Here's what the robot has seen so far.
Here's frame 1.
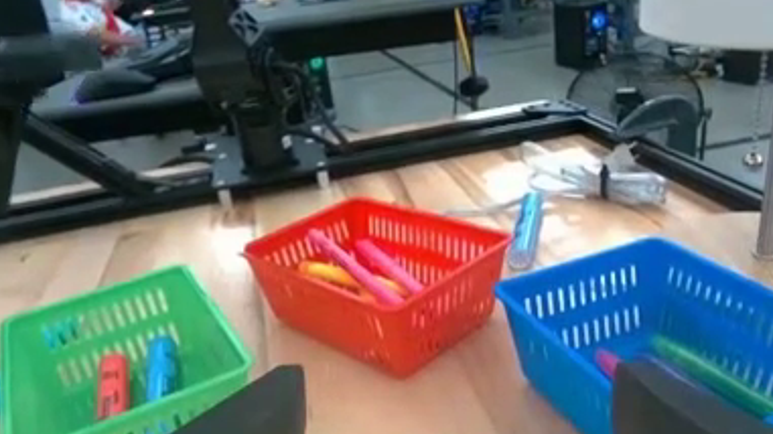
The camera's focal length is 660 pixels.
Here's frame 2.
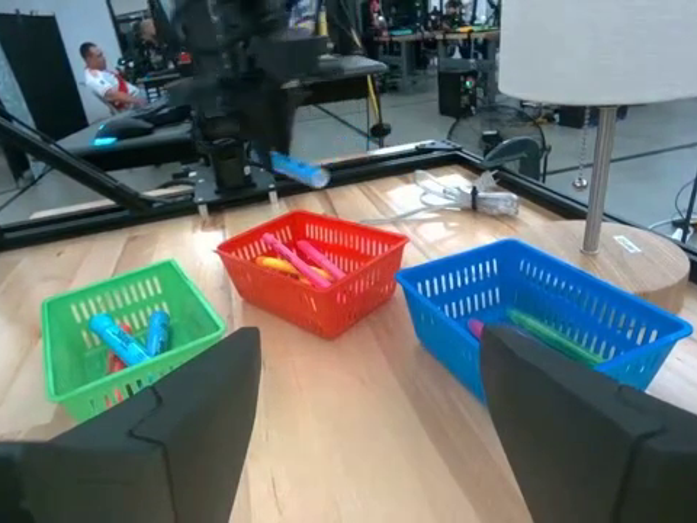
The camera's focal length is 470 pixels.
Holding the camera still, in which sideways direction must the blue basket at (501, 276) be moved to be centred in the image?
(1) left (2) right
(1) left
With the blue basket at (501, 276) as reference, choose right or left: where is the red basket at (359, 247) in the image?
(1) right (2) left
(2) left
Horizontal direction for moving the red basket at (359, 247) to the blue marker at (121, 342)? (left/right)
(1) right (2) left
(2) left
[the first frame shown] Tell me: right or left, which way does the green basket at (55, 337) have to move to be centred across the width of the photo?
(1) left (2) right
(2) right
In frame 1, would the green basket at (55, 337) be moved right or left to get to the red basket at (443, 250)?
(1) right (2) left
(1) right
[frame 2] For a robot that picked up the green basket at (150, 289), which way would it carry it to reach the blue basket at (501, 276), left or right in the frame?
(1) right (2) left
(1) right
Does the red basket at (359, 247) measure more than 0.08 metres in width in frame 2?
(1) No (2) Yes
(2) Yes
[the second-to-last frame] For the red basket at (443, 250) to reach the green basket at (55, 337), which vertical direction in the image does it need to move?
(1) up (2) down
(2) down
